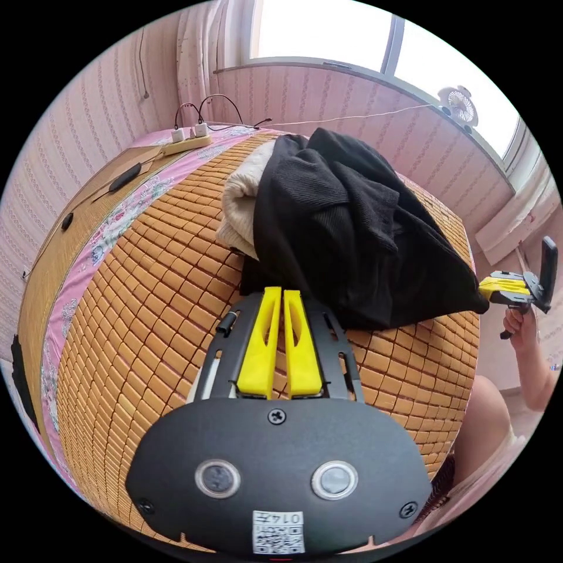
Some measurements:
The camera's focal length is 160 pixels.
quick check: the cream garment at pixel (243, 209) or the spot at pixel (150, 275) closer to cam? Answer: The cream garment at pixel (243, 209).
